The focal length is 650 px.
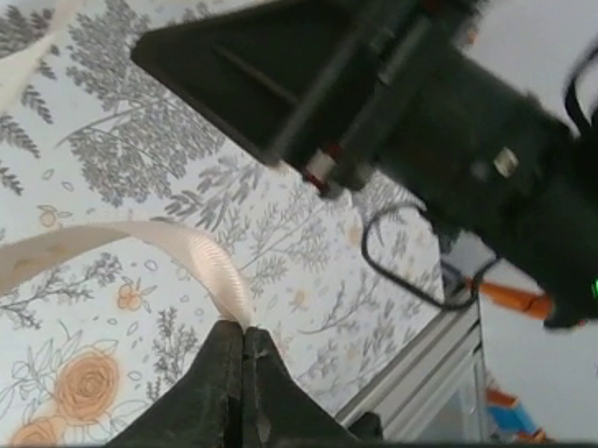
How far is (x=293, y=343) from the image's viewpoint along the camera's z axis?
1.526 feet

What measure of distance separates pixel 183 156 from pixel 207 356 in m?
0.267

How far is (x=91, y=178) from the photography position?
323 mm

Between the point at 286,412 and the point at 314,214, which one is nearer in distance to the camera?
the point at 286,412

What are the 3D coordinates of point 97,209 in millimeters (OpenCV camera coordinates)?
(-105, -8, 327)

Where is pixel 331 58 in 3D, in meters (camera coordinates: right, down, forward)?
(0.010, -0.055, 0.220)

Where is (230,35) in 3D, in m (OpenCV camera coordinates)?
(-0.026, -0.070, 0.241)

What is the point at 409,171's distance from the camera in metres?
0.254

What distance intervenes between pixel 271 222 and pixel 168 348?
11.5cm

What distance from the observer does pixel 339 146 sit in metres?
0.240

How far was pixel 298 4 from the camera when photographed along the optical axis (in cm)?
23.1

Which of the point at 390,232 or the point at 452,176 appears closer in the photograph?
the point at 452,176

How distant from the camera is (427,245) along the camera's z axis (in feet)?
2.014

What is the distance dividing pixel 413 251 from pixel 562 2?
0.238 meters

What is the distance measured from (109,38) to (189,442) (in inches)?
11.40

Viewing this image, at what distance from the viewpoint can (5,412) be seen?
29.3 cm

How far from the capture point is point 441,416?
66.7 cm

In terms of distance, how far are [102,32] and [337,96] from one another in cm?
15.5

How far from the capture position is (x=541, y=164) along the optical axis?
0.240 meters

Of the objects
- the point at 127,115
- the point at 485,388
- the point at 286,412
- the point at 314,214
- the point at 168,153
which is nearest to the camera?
the point at 286,412

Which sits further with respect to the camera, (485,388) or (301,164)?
(485,388)

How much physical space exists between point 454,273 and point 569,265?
1.551 feet

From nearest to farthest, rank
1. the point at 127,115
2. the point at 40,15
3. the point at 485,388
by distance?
1. the point at 40,15
2. the point at 127,115
3. the point at 485,388
